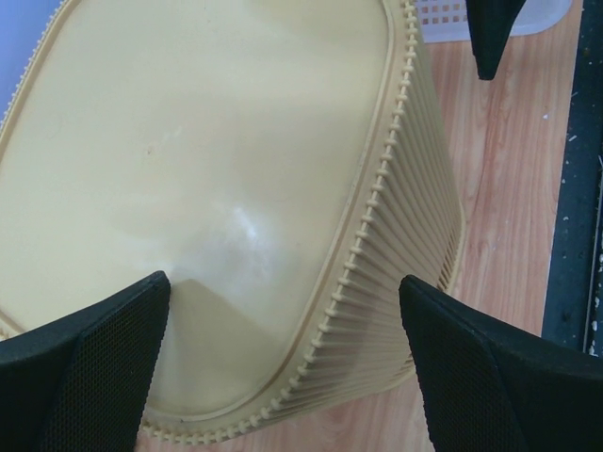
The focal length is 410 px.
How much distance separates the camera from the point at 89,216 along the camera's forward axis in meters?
0.173

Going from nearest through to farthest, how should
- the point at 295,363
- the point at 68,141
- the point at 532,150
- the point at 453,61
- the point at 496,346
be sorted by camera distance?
the point at 496,346 < the point at 295,363 < the point at 68,141 < the point at 532,150 < the point at 453,61

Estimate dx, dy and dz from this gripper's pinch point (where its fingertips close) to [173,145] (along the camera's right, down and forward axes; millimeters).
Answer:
(-46, -53, 15)

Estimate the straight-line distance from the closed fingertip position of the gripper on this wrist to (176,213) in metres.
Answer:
0.049

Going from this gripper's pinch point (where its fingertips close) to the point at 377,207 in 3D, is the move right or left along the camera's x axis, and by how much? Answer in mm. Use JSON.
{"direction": "right", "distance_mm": 31}

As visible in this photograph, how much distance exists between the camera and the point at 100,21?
8.21 inches

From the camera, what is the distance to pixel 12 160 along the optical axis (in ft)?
0.673

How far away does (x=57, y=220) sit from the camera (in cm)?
18.0

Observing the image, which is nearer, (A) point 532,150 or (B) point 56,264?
(B) point 56,264

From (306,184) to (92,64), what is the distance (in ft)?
0.464

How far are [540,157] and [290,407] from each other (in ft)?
1.217

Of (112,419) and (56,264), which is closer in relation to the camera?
(112,419)

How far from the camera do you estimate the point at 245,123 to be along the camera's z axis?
15.4 cm

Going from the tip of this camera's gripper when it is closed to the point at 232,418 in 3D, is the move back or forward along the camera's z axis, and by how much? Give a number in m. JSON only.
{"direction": "back", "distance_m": 0.024}

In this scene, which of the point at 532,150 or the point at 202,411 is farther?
the point at 532,150

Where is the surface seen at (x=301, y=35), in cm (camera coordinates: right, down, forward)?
(0.0, -7.4, 15.7)

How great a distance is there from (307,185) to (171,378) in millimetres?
82

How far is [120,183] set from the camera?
0.560ft

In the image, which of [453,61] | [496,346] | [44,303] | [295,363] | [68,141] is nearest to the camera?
[496,346]

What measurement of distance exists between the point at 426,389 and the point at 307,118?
0.097 m

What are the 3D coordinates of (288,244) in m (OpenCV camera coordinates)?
(-0.004, 0.006, 0.134)

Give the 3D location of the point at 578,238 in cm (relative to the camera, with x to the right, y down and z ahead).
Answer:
(24.8, 1.1, 37.1)

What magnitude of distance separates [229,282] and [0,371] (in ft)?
0.267

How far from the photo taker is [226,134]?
0.511 feet

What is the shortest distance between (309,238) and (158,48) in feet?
0.400

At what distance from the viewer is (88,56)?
20.5 centimetres

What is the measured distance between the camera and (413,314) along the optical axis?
0.446 ft
